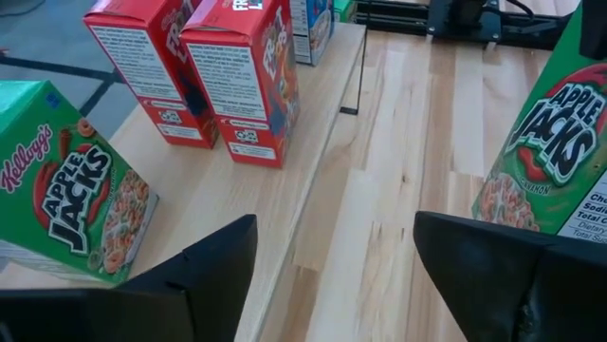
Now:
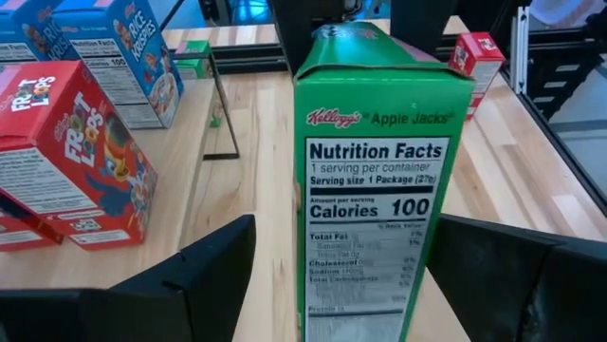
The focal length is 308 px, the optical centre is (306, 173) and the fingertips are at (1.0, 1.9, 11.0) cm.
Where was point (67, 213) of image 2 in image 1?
[239, 120]
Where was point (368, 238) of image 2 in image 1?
out of view
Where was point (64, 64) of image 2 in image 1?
out of view
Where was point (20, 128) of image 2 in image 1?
[239, 27]
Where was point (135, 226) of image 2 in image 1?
[281, 149]
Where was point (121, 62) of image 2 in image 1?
out of view
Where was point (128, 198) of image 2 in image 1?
[283, 120]
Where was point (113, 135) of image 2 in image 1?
[288, 56]
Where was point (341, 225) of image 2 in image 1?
out of view
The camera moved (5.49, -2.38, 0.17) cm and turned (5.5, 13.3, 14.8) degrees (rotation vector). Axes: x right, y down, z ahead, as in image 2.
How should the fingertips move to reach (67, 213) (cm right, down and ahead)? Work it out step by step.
In image 1: (239, 120)
Lens distortion: small
Corrected for the turn = (239, 120) rotated by (-5.5, -13.3, -14.8) degrees = (152, 177)
Parallax in x = 152 - 67 = 85 px
Pixels from centre = 152 - 306 = -154 px
Depth = (focal length * move right - pixels from centre * move ahead) / parallax = (308 * 5.49 - (-154) * 0.17) / 85 = (1690.92 - (-26.18)) / 85 = 1717.1 / 85 = 20.2 cm
Right of the camera: about -15.9 cm
Down from the camera: about 2.6 cm
From the fingertips = (right, down, depth) - fingertips = (-15.9, 2.6, 20.2) - (1.0, 1.9, 11.0) = (-16.9, 0.7, 9.2) cm
Between the fingers? no
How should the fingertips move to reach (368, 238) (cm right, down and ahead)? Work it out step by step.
In image 1: out of view, so can't triangulate
Depth: about 9.4 cm
Right of the camera = (x - centre x) * depth / focal length = (368 - 306) * 9.4 / 308 = 1.9 cm
Down from the camera = (y - centre y) * depth / focal length = (238 - 173) * 9.4 / 308 = 2.0 cm
From the fingertips = (right, down, depth) - fingertips = (1.9, 2.0, 9.4) - (1.0, 1.9, 11.0) = (0.9, 0.1, -1.6) cm
Between the fingers? yes
